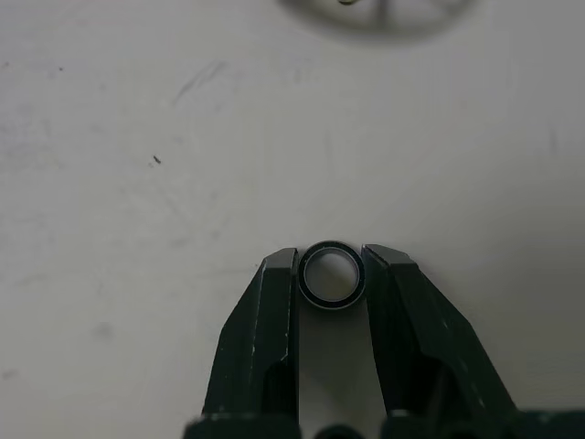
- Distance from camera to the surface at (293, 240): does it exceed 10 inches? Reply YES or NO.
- NO
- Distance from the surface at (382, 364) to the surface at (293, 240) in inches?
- around 1.7 inches
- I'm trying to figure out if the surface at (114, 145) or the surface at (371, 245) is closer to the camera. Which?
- the surface at (371, 245)
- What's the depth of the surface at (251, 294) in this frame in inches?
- around 3.0 inches
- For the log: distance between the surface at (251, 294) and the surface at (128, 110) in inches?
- around 3.5 inches
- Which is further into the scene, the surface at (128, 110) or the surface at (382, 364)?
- the surface at (128, 110)
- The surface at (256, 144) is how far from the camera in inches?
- around 4.8 inches
